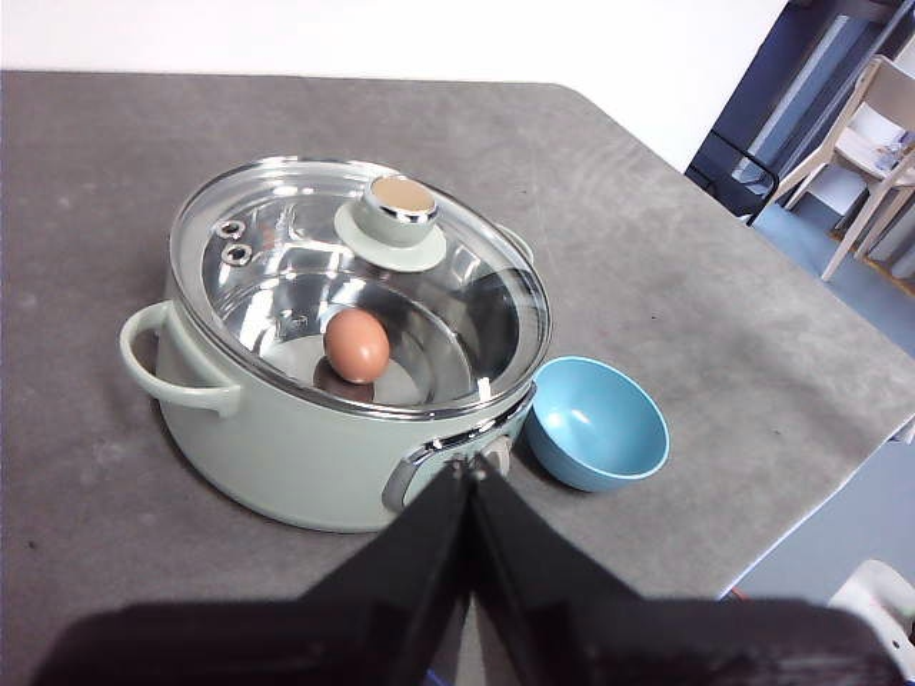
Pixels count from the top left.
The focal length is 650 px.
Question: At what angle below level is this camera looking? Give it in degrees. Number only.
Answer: 41

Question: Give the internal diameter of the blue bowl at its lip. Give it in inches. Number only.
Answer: 4.3

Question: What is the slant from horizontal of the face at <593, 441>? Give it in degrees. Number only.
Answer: 28

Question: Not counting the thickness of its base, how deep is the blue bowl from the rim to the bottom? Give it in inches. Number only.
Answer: 1.8

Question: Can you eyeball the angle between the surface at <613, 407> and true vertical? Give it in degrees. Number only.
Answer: 35

